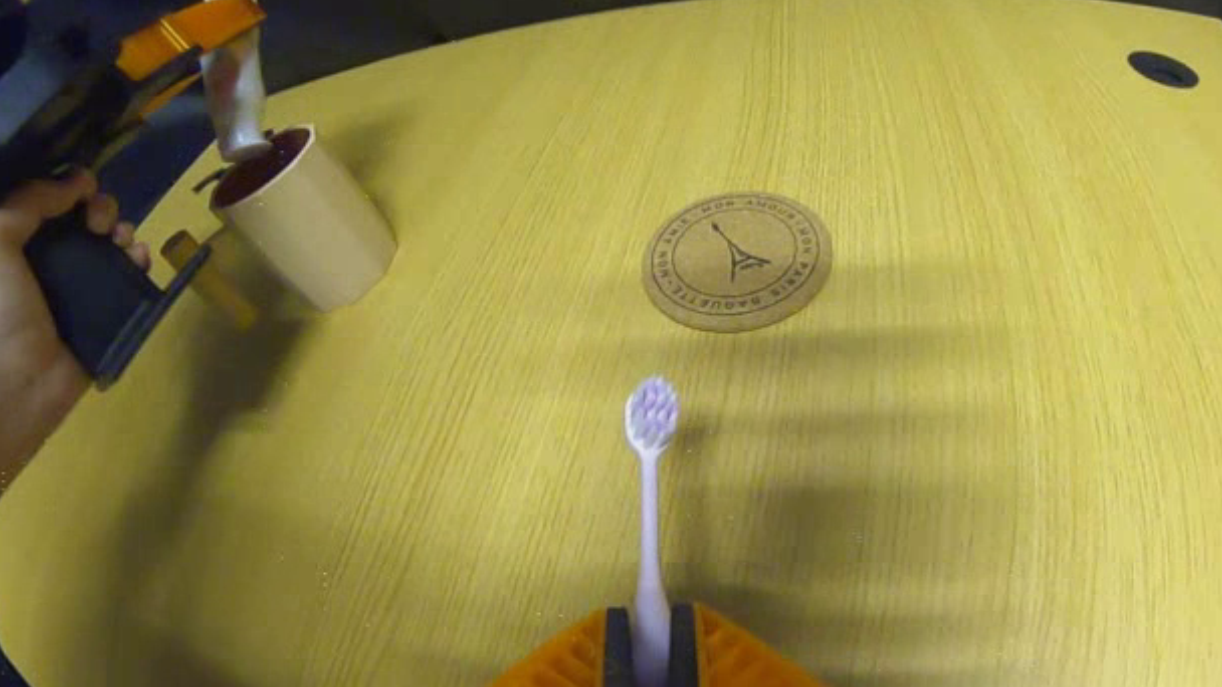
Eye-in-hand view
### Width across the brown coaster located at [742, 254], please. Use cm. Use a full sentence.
The span of the brown coaster located at [742, 254] from edge to edge is 9.1 centimetres.

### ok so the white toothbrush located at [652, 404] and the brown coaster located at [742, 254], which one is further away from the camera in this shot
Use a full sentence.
Of the white toothbrush located at [652, 404] and the brown coaster located at [742, 254], the more distant from the viewpoint is the brown coaster.

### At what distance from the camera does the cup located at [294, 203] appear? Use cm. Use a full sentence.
The distance from the camera to the cup located at [294, 203] is 31.3 centimetres.

